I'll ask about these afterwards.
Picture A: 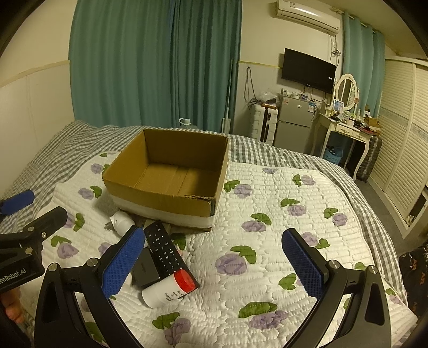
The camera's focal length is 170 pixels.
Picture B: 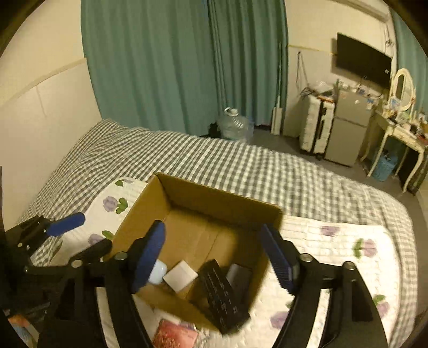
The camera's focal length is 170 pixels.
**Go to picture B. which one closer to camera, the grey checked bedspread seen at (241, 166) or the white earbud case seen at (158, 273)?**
The white earbud case.

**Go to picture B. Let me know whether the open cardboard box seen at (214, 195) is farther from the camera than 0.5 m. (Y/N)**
N.

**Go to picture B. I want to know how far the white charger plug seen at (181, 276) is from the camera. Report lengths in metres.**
0.25 m.

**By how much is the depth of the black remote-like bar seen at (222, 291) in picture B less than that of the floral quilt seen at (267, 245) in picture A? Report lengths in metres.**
0.08 m.

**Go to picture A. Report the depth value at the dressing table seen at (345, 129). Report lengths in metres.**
1.40 m.

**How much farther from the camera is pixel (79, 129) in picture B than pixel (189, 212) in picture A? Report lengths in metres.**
0.40 m.

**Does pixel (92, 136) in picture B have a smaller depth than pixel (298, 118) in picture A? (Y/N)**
Y.

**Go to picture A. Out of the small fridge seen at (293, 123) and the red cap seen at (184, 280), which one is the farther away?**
The small fridge.

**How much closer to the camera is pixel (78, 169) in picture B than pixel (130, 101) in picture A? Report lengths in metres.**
0.84 m.

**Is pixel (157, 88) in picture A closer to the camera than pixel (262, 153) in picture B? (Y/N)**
N.

